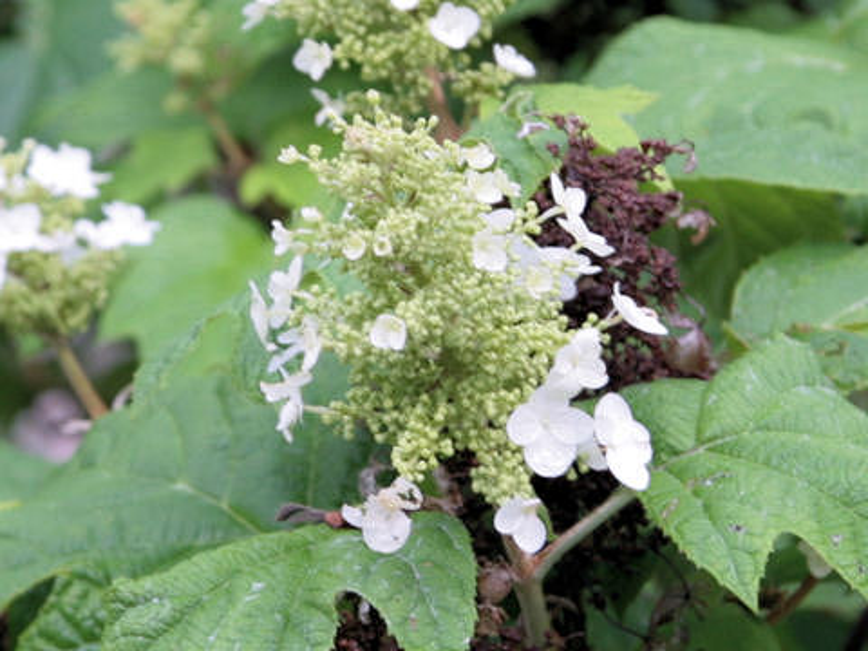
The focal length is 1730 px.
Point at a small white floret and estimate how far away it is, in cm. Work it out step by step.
Location: (622, 442)
Edge pixels: (606, 395), (642, 489)
Span in pixels = sqrt((642 - 606)^2 + (489 - 395)^2) = 101 px
Physical span: about 2.8 cm
Distance = focal length * physical span / span in pixels = 1730 * 2.8 / 101 = 48.0 cm
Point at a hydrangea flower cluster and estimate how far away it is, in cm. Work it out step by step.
Location: (447, 319)
Edge pixels: (292, 149), (639, 489)
Span in pixels = sqrt((639 - 292)^2 + (489 - 149)^2) = 486 px
Physical span: about 13.5 cm
Distance = focal length * physical span / span in pixels = 1730 * 13.5 / 486 = 48.1 cm
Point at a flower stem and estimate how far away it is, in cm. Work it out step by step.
Location: (581, 532)
Edge pixels: (534, 572), (632, 490)
Span in pixels = sqrt((632 - 534)^2 + (572 - 490)^2) = 128 px
Physical span: about 3.8 cm
Distance = focal length * physical span / span in pixels = 1730 * 3.8 / 128 = 51.4 cm
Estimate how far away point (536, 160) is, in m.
0.550
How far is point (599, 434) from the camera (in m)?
0.482
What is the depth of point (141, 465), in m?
0.632
